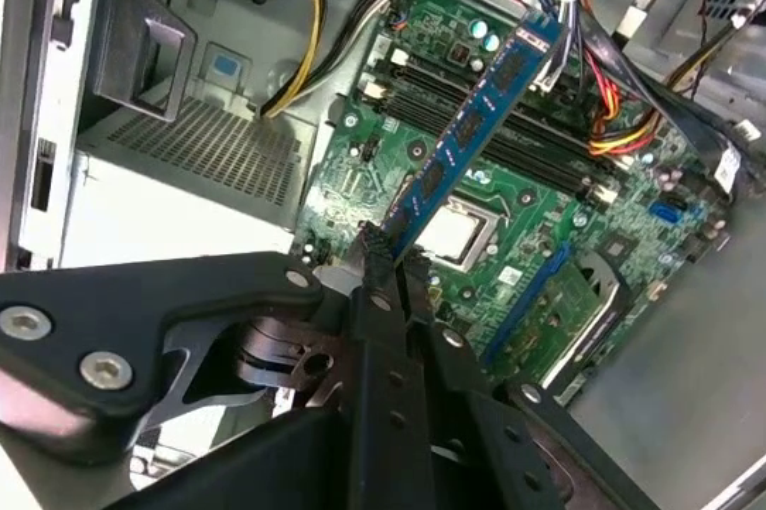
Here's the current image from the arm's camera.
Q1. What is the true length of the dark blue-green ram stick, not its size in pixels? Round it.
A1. 7 cm

